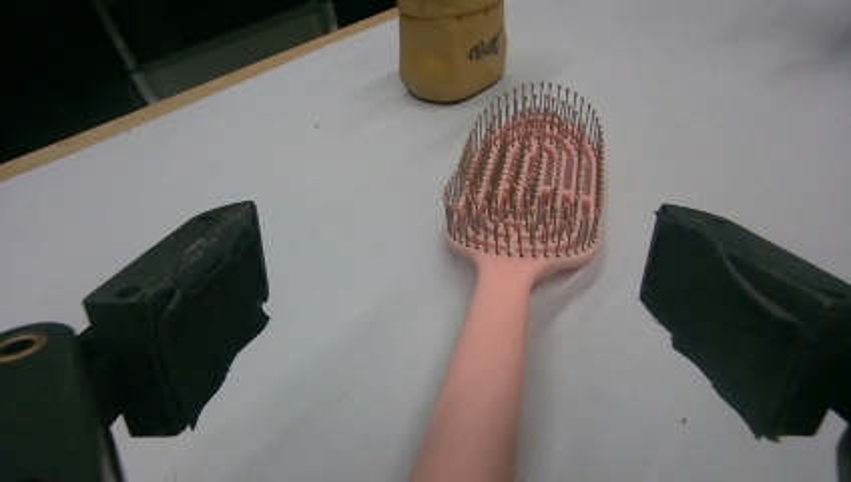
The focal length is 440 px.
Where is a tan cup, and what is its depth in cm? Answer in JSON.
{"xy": [452, 41], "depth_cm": 29.6}
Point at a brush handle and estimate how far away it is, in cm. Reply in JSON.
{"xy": [468, 448], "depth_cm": 12.4}
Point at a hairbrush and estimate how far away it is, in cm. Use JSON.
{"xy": [524, 185], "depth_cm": 21.5}
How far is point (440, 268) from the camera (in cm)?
20.4
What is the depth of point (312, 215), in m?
0.246
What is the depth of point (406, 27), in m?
0.306
